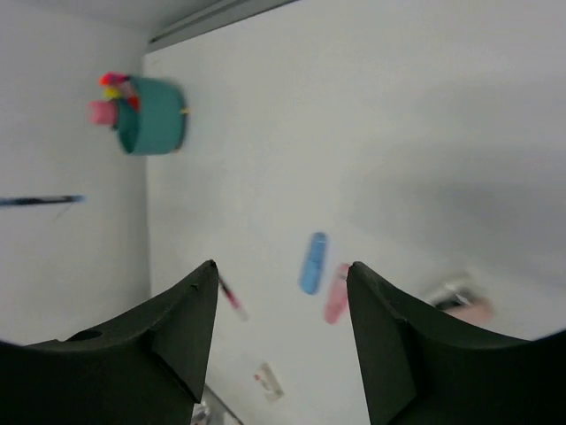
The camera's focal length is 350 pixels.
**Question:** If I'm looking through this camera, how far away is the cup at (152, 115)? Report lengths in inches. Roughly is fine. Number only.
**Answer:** 24

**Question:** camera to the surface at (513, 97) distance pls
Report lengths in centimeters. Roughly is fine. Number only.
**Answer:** 28

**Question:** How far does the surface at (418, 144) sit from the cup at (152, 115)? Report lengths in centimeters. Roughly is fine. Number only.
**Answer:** 48

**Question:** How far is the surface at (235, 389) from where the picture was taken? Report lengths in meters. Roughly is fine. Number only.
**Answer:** 0.65

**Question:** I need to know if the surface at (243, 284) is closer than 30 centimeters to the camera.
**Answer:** No

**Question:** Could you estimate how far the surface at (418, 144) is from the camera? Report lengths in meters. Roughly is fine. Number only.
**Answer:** 0.34

